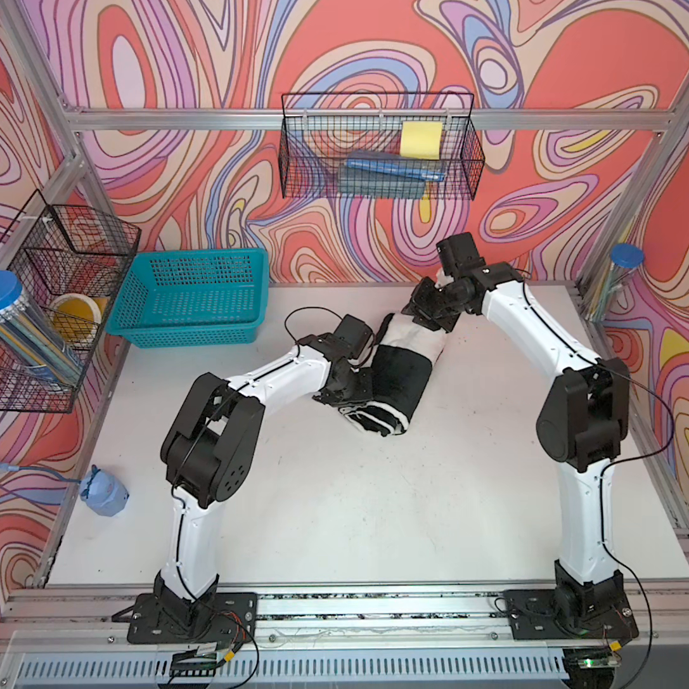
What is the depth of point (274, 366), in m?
0.625
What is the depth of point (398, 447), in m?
0.938
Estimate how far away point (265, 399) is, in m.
0.560
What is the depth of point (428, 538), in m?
0.834
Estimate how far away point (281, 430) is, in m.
0.965
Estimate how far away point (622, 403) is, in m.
0.575
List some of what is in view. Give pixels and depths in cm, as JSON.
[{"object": "teal plastic basket", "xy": [218, 302], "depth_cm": 119.4}, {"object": "aluminium front rail", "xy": [465, 630], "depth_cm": 74.1}]
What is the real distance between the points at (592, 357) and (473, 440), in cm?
43.5
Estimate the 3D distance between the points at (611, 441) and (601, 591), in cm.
23.3
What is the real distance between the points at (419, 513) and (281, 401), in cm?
41.8
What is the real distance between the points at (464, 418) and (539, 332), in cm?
41.9
